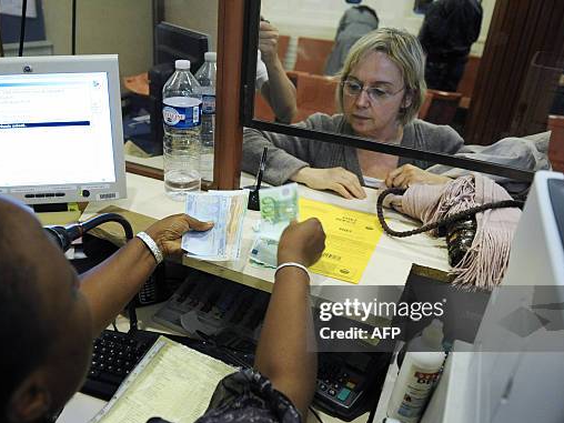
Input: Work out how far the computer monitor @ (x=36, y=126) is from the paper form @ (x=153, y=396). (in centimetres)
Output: Roughly 57.2 centimetres.
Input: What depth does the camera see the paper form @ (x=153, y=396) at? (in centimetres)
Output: Roughly 117.4 centimetres.
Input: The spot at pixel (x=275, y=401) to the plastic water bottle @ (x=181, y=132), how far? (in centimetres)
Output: Roughly 72.1 centimetres.
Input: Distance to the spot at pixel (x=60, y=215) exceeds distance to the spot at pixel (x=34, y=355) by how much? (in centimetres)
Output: Roughly 70.0 centimetres.
